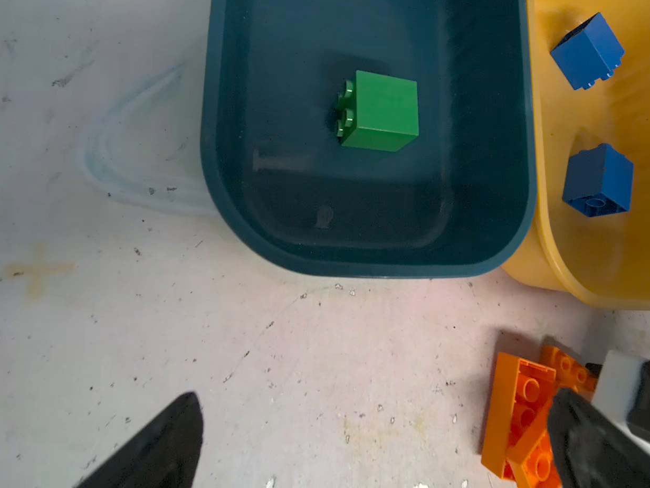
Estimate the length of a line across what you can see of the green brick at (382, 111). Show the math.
True size ≈ 5.0 cm
Endpoints: (336, 106), (418, 115)
Size in the image = sqrt((418 - 336)^2 + (115 - 106)^2) = 82 px
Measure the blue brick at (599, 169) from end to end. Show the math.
True size ≈ 5.4 cm
Endpoints: (595, 216), (602, 143)
Size in the image = sqrt((602 - 595)^2 + (216 - 143)^2) = 73 px
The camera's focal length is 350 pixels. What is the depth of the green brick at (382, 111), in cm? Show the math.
Distance = focal length * true size / size in the image = 350 * 5.0 / 82 = 21.3 cm
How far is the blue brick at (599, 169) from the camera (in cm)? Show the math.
Distance = focal length * true size / size in the image = 350 * 5.4 / 73 = 25.9 cm
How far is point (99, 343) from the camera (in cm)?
16.5
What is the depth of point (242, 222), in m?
0.134
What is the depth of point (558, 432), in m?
0.089
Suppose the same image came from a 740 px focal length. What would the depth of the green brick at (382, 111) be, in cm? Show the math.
Distance = focal length * true size / size in the image = 740 * 5.0 / 82 = 45.1 cm
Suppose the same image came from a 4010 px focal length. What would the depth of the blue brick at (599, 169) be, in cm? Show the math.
Distance = focal length * true size / size in the image = 4010 * 5.4 / 73 = 296.6 cm
